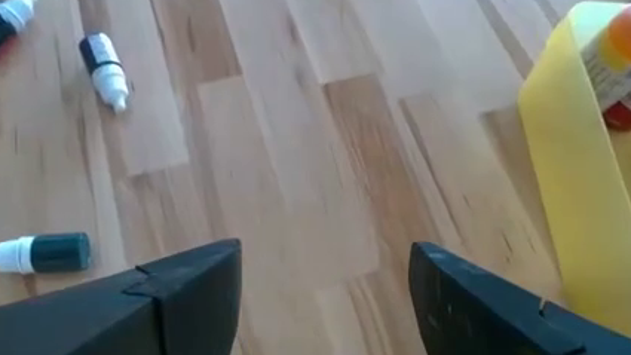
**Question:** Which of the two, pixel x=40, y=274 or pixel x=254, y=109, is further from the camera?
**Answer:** pixel x=254, y=109

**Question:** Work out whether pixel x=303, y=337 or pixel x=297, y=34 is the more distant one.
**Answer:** pixel x=297, y=34

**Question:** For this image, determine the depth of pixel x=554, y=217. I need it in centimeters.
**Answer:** 28

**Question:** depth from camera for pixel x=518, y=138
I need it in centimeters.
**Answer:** 31

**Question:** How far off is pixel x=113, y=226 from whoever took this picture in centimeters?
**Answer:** 25

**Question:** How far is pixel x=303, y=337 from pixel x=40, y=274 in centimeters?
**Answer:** 14

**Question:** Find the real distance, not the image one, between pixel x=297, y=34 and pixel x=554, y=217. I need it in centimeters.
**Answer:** 19

